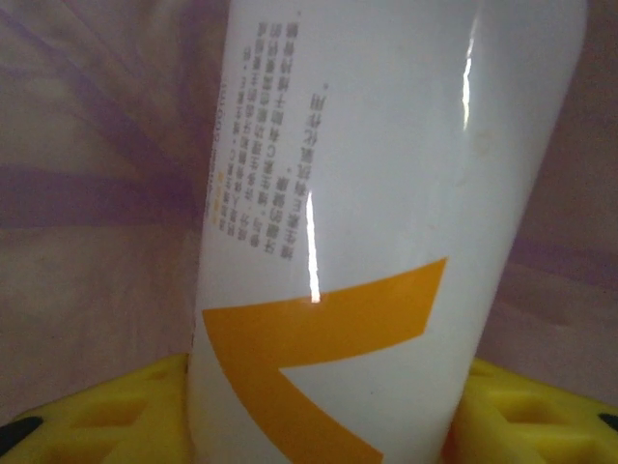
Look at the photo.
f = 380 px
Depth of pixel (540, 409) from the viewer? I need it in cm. 6.8 cm
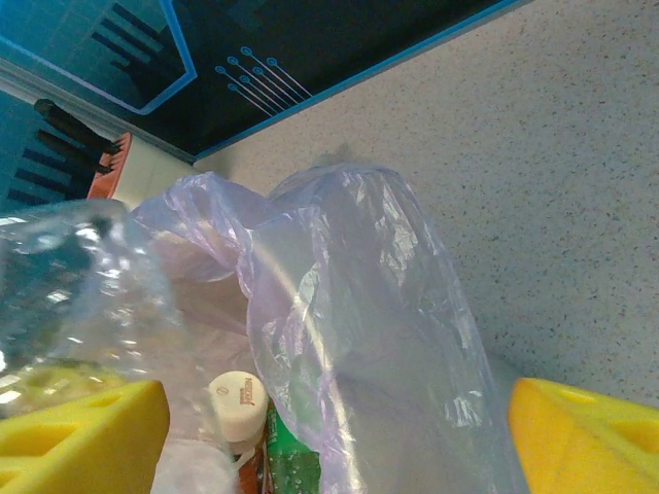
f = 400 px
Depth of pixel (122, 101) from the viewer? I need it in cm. 81.1 cm
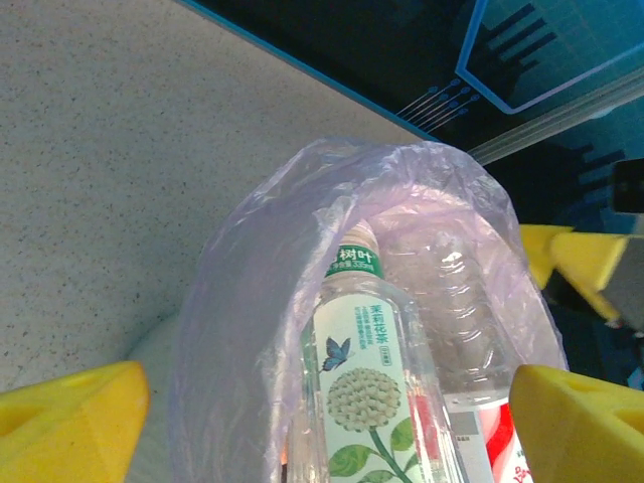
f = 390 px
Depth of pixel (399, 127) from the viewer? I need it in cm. 82.1 cm
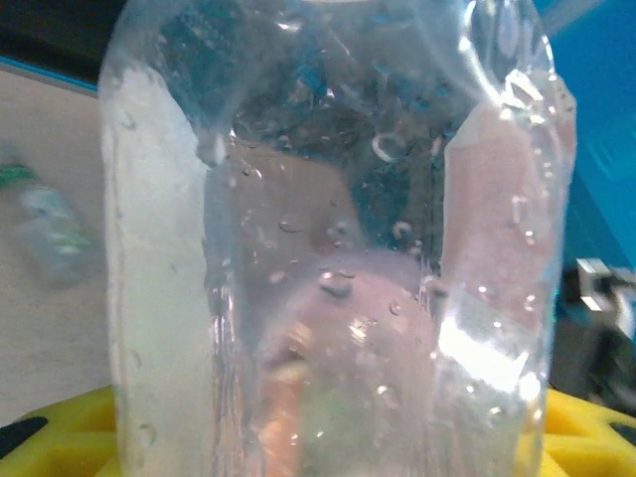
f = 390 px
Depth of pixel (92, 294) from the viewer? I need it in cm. 43.2 cm
